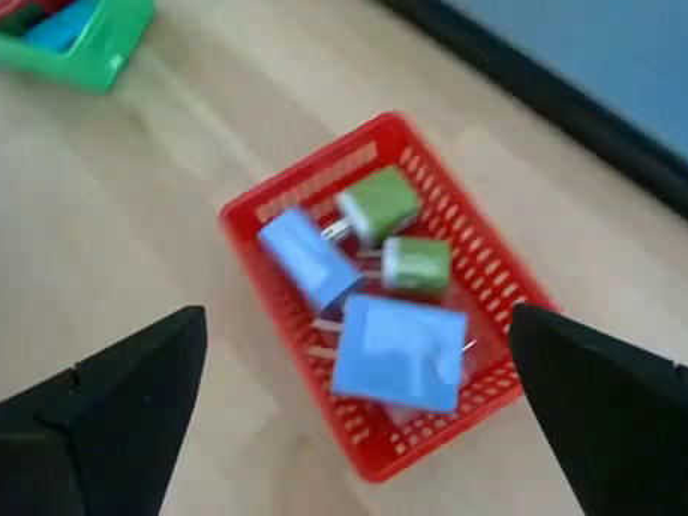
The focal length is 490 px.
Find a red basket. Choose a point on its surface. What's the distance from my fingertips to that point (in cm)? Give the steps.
Where the fingertips would meet: at (366, 327), depth ≈ 10.9 cm
Red basket: at (385, 447), depth ≈ 23.0 cm
Ahead = object depth − fingertip depth = 23.0 − 10.9 = 12.1 cm
Right of the fingertips ≈ 2.1 cm
Down from the fingertips ≈ 7.8 cm
Total distance = √(ahead² + right² + down²) = √(12.1² + 2.1² + 7.8²) = 14.5 cm
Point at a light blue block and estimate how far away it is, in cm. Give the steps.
Pixel: (402, 336)
Opposite edges: (339, 342), (461, 363)
Size in the image = √((461 − 339)² + (363 − 342)²) = 124 px
Actual size ≈ 5.5 cm
Depth = focal length × actual size / size in the image = 490 × 5.5 / 124 = 21.7 cm
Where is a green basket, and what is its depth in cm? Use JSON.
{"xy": [102, 44], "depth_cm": 34.1}
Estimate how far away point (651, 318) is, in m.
0.264
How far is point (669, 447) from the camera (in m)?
0.065
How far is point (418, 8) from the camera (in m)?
0.343
